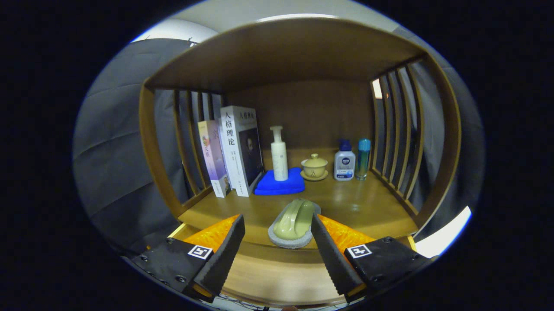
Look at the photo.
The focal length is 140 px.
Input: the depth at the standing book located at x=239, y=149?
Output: About 13 inches
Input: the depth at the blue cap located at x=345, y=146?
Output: About 15 inches
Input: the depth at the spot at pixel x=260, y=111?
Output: About 18 inches
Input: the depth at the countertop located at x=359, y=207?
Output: About 10 inches
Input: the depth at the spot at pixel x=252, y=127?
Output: About 16 inches
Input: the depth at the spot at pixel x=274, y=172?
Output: About 17 inches
